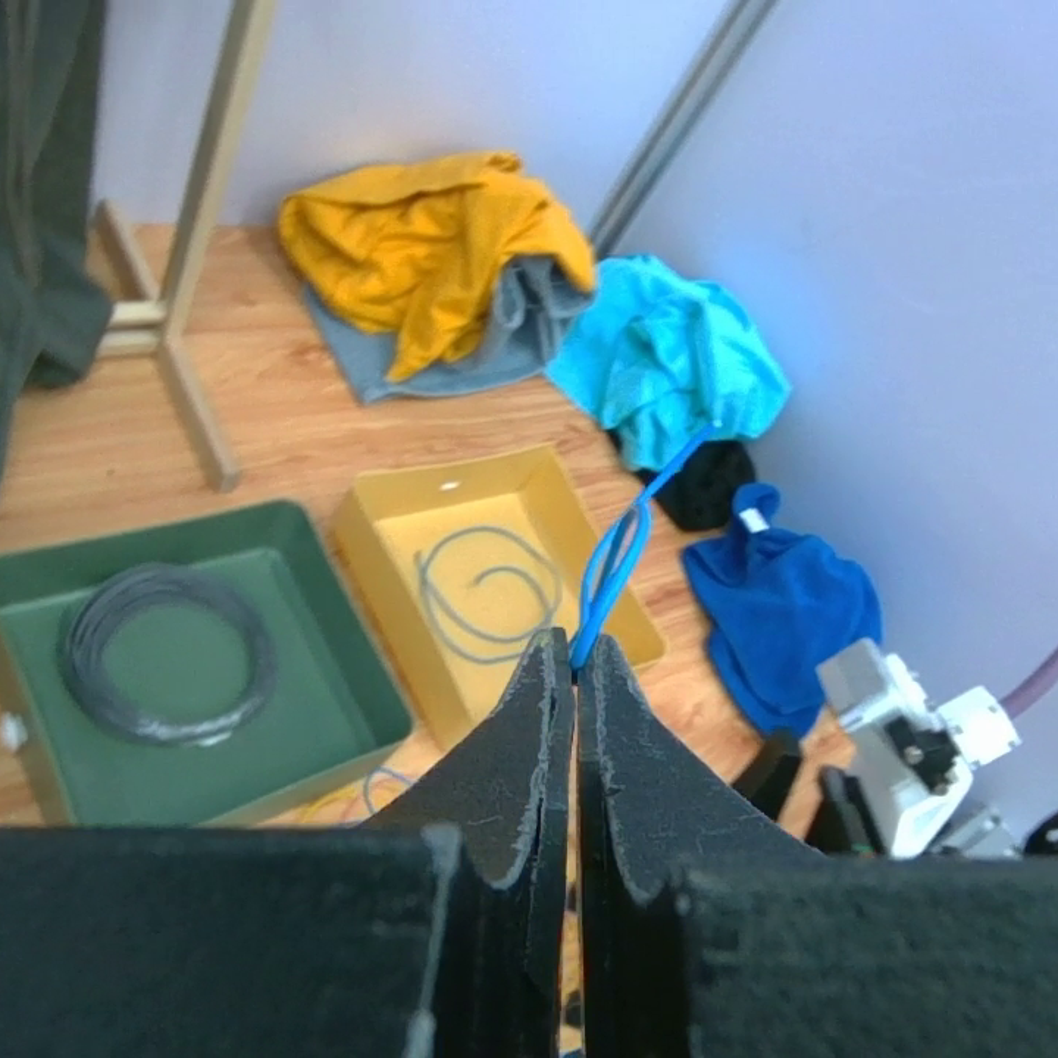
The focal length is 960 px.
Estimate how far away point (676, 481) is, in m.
0.91
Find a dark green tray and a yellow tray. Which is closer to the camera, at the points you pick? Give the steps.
Dark green tray: at (329, 725), depth: about 61.9 cm
Yellow tray: at (506, 490), depth: about 80.1 cm
Compare the depths: 61.9 < 80.1
Closer to the camera: dark green tray
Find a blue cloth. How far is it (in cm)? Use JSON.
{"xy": [786, 597], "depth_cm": 83.1}
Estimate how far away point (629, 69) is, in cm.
90.7
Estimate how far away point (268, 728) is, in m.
0.60
